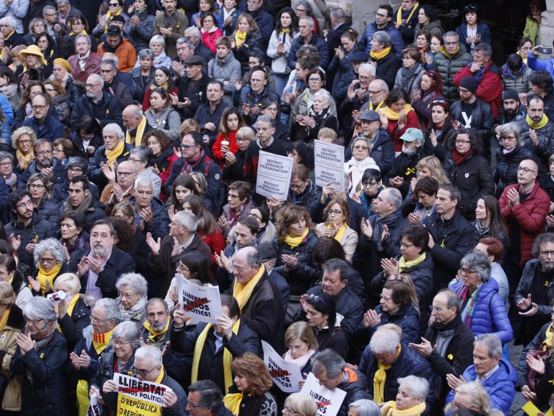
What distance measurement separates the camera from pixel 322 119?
1002 inches

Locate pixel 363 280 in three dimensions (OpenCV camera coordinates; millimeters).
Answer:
(820, 692, 19754)

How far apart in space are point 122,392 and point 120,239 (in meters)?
4.71

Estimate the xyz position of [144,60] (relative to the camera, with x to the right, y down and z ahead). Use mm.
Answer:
(-1871, -2077, 29241)

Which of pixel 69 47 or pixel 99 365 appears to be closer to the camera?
pixel 99 365

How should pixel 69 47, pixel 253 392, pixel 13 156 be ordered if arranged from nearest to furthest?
pixel 253 392 < pixel 13 156 < pixel 69 47

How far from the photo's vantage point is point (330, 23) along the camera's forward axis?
31.8m

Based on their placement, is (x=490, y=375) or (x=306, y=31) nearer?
(x=490, y=375)

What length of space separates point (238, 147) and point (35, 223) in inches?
150

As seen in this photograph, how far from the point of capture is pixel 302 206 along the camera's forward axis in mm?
20080

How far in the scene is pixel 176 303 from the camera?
1737 cm

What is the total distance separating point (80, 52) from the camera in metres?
30.2

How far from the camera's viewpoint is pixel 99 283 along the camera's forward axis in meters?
18.6

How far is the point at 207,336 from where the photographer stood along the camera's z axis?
16201 mm

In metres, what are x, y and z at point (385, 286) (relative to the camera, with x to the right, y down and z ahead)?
(0.87, 0.63, 16.74)

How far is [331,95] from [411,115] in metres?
2.68

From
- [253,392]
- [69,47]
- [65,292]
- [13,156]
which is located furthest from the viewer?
[69,47]

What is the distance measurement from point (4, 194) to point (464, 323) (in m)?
8.09

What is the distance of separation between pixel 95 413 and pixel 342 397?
2.12 meters

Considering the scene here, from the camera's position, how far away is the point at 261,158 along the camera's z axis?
71.4ft

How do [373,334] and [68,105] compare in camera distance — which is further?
[68,105]

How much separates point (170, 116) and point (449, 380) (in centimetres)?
1169

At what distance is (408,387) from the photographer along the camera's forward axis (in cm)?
1425
